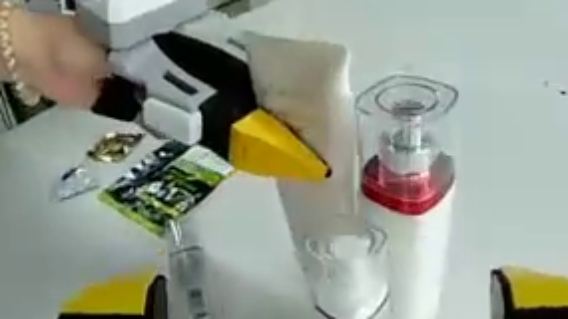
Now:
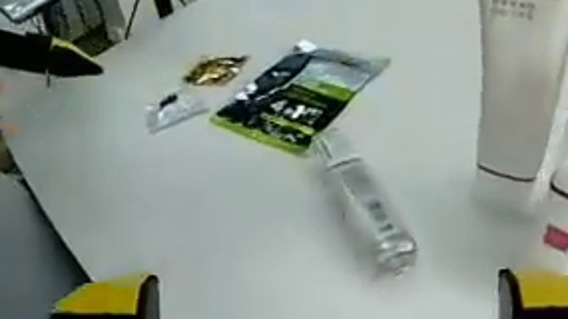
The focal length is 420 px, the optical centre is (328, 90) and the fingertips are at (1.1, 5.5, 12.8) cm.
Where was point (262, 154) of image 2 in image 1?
[134, 233]
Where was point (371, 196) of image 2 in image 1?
[196, 284]
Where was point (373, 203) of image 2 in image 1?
[195, 291]
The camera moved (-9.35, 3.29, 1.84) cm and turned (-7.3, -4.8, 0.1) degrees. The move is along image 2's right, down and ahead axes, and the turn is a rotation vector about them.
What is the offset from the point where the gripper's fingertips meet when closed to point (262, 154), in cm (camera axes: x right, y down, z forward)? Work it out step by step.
Same point in image 1: (134, 233)
Lens distortion: too large to triangulate
Estimated depth ≈ 34.3 cm
Right of the camera = (x - centre x) · depth / focal length = (262 - 328) · 34.3 / 420 = -5.4 cm
Down from the camera = (y - centre y) · depth / focal length = (154 - 90) · 34.3 / 420 = 5.2 cm
Offset = (right, down, depth) - fingertips = (-5.4, 5.2, 34.3) - (1.1, 5.5, 12.8) = (-6.5, -0.3, 21.5) cm
Would closing now pinch that exact spot? no
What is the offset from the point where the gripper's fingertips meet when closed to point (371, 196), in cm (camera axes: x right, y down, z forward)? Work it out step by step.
Same point in image 1: (196, 284)
Lens distortion: too large to triangulate
Estimated depth ≈ 25.2 cm
Right of the camera ≈ 2.7 cm
Down from the camera ≈ 6.5 cm
Offset = (right, down, depth) - fingertips = (2.7, 6.5, 25.2) - (1.1, 5.5, 12.8) = (1.6, 1.0, 12.4) cm
Would closing now pinch that exact spot? no
